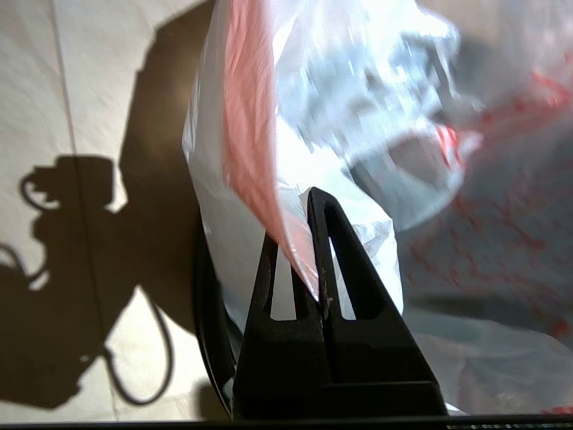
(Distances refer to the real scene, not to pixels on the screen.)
Give me the direct distance from pixel column 171, row 61 to pixel column 117, row 412. Answer in a sentence.

They're about 38.9 cm apart.

Estimate the true distance between pixel column 137, row 387 and pixel column 20, row 285. Tell me briefly.

About 16.4 cm, straight-line.

Camera distance of pixel column 53, row 20? Tell me briefly.

Around 38.0 cm.

Give me the range from the camera to pixel column 101, row 278. Tell me briefly.

40.2 cm.

